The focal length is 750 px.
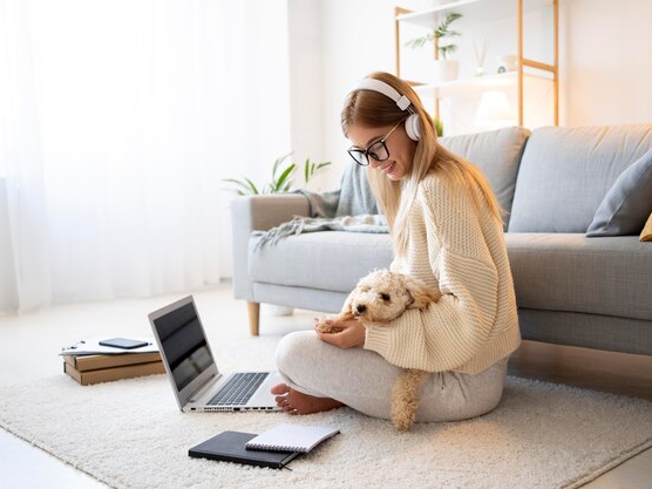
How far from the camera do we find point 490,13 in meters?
4.23

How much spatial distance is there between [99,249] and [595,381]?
3.03 meters

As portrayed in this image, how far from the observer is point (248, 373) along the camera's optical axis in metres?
2.32

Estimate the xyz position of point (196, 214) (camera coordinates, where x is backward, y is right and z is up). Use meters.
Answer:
(-4.78, -0.83, 0.19)

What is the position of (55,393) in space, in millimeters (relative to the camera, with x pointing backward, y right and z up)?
(-2272, -819, -451)

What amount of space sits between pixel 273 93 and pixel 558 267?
3.49m

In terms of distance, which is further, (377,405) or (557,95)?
(557,95)

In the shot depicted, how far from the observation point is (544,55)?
164 inches

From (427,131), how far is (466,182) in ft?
0.50

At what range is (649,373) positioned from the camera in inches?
92.3

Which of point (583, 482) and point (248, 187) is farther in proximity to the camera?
point (248, 187)

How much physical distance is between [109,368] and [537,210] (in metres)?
1.60

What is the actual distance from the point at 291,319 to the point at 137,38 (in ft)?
6.86

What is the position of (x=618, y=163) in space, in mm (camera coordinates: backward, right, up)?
(-2590, 1016, 281)

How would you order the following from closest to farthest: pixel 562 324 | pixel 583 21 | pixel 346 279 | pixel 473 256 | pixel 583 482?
pixel 583 482 < pixel 473 256 < pixel 562 324 < pixel 346 279 < pixel 583 21

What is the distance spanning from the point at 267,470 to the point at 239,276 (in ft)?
5.77

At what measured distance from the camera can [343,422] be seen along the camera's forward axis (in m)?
1.86

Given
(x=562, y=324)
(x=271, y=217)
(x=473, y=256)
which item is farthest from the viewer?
(x=271, y=217)

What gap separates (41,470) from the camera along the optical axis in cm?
164

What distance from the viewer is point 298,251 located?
293 centimetres

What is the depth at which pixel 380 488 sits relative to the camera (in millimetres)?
1440

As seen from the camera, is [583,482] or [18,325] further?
[18,325]

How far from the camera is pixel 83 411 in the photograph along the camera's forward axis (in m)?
2.07
